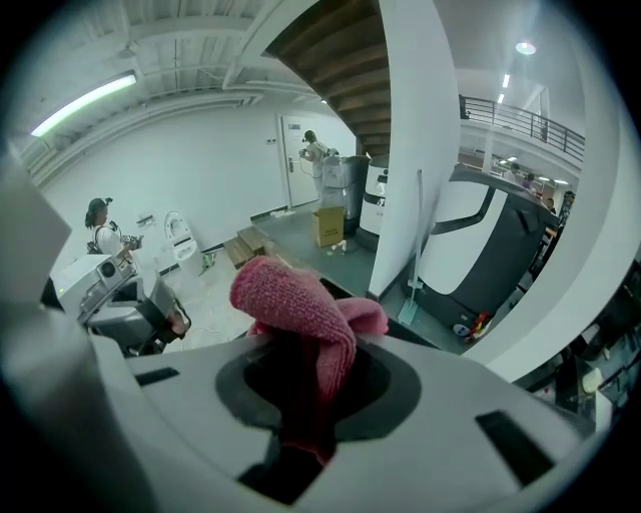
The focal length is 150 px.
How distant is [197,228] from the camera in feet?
7.713

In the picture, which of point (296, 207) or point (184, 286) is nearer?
point (184, 286)

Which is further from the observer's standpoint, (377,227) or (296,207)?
(296,207)

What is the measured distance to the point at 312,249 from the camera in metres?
2.007

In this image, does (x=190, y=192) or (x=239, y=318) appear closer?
(x=239, y=318)

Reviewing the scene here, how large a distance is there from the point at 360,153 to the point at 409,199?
2.510 metres

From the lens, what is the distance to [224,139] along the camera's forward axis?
2039 mm

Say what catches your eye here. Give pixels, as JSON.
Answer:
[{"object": "pink cloth", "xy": [296, 302]}]

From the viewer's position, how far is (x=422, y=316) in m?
1.051

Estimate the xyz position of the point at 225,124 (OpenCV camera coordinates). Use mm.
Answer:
(-1588, -2223, 1919)

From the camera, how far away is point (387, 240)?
0.925 meters

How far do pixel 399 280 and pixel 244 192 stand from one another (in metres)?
2.979

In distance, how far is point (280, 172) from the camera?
302.0cm

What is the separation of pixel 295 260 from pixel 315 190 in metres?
2.638

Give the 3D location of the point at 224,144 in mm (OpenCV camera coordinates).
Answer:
(-1621, -1893, 2081)

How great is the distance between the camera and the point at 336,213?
1854 millimetres

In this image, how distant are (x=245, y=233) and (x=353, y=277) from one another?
7.270ft

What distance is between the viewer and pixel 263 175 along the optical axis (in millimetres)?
2812
